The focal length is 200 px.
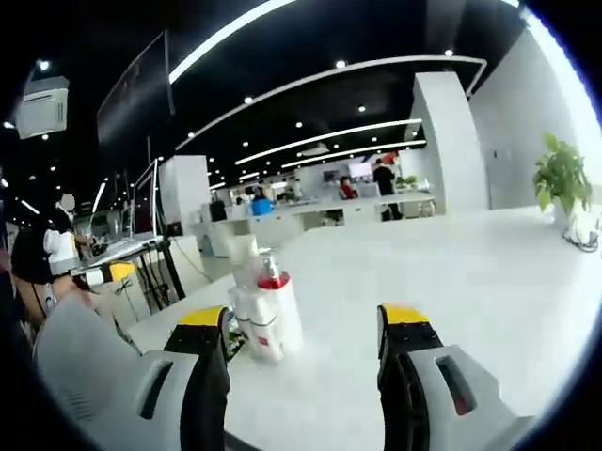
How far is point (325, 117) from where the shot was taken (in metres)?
3.915

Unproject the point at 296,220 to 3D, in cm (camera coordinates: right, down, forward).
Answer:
(-9.8, -2.5, 299.9)

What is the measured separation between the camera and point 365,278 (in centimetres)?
46.6

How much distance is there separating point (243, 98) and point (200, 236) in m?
2.950

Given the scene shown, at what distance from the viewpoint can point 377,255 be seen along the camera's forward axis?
61.1 cm

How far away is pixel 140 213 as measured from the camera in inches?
21.93

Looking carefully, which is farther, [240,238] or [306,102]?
[306,102]

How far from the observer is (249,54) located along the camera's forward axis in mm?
1743

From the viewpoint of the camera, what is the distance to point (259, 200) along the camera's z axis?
3.280 metres

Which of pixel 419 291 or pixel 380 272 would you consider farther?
pixel 380 272

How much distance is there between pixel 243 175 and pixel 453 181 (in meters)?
4.760

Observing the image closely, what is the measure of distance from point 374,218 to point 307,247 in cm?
179.1

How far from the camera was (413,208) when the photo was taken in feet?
14.060

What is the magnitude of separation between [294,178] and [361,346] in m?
5.041

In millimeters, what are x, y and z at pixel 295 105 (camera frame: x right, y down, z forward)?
(-139, -2189, 3284)

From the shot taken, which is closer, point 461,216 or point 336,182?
point 461,216

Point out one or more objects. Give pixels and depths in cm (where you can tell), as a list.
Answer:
- potted plant [562, 179]
- skincare bottles [266, 311]: 22.3 cm

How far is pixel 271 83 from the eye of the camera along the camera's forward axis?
2455 millimetres
